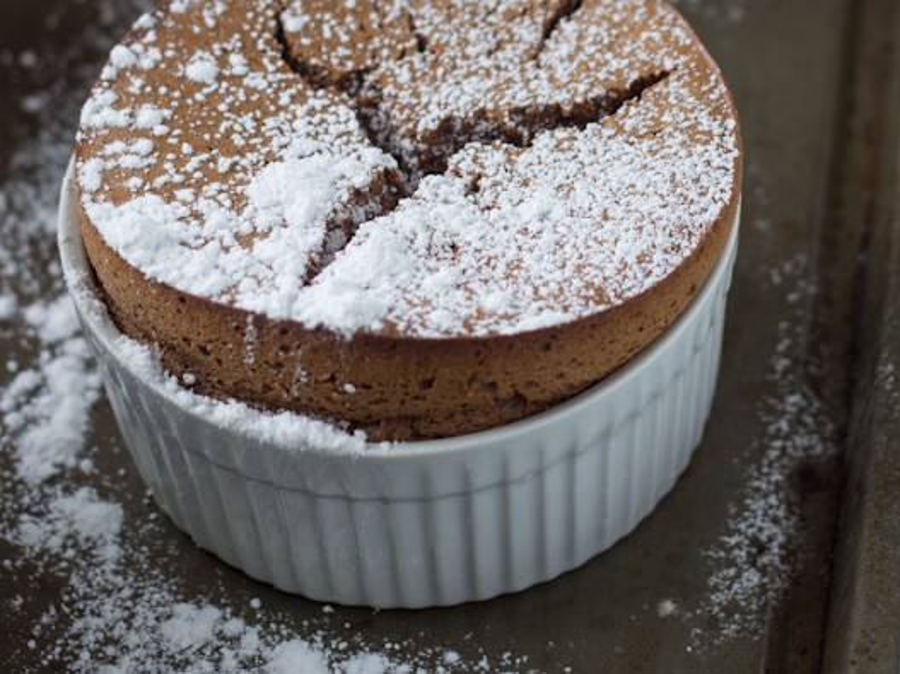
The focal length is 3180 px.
The risen souffle dome near (405, 180) sits 43.4 centimeters from the camera.
